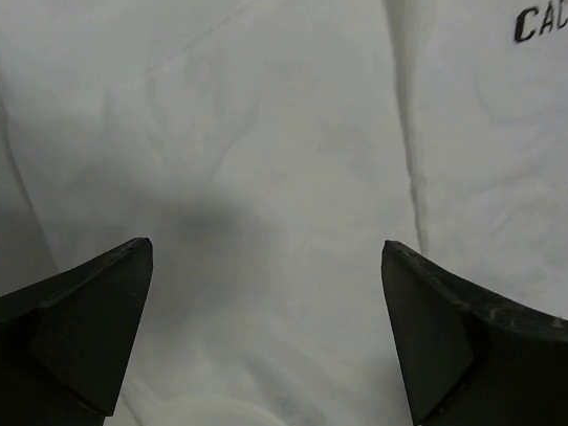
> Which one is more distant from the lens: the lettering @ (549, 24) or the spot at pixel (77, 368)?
the lettering @ (549, 24)
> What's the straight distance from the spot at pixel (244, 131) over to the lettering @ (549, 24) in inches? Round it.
approx. 9 in
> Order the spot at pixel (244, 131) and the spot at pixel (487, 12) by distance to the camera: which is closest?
the spot at pixel (244, 131)
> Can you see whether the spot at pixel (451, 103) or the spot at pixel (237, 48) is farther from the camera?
the spot at pixel (451, 103)
